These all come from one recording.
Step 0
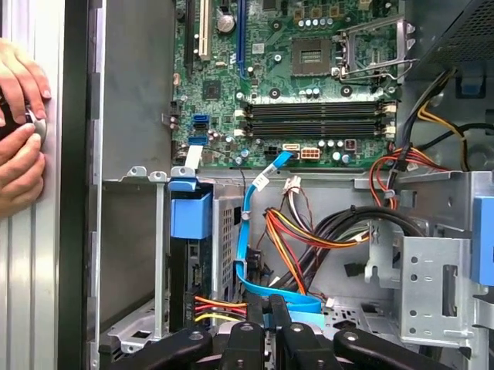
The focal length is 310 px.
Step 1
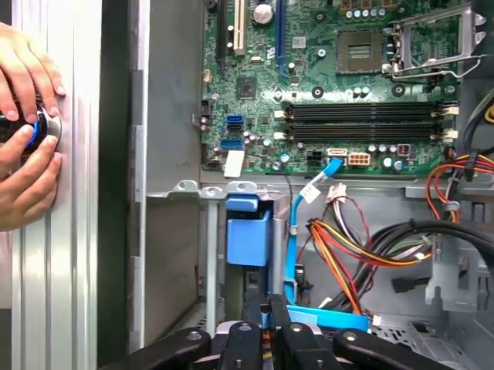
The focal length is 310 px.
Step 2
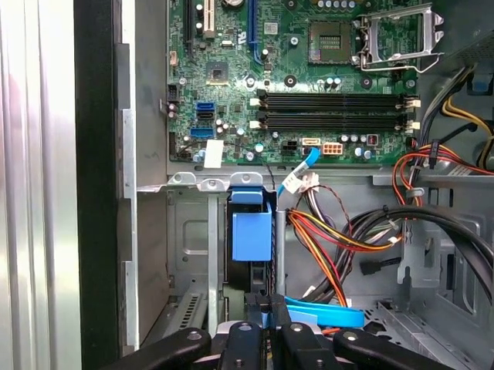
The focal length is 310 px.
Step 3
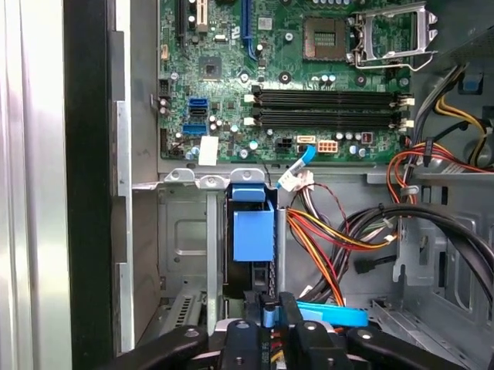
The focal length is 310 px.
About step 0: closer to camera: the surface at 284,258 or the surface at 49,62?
The surface at 284,258.

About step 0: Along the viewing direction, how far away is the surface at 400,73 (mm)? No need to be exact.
296 millimeters.

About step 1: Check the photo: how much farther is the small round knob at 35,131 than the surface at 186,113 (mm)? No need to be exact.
62 millimeters.

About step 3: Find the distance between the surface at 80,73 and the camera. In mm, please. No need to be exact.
135 millimeters.

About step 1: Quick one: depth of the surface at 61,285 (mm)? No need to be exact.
388 millimeters.

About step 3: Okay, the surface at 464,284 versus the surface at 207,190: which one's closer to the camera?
The surface at 207,190.

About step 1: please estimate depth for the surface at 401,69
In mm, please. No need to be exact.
285 millimeters.

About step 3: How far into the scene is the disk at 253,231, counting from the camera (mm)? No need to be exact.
159 millimeters.

